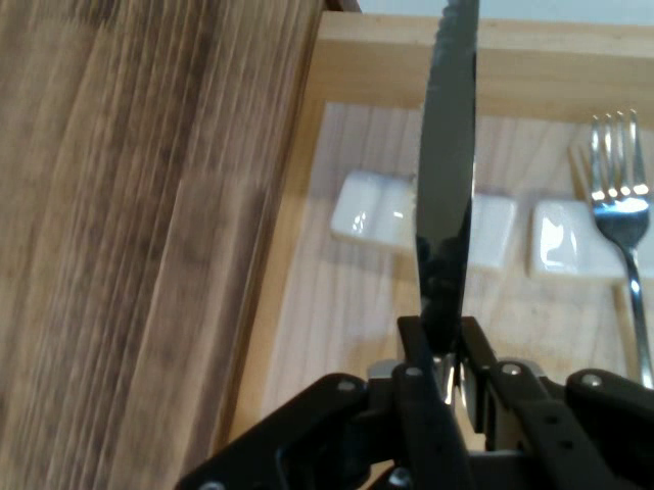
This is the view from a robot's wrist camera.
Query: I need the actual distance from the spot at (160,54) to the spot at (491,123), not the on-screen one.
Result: Estimated: 20.1 cm.
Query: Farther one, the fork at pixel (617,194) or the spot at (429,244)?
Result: Farther: the fork at pixel (617,194)
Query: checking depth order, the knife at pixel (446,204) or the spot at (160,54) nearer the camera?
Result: The knife at pixel (446,204) is closer to the camera.
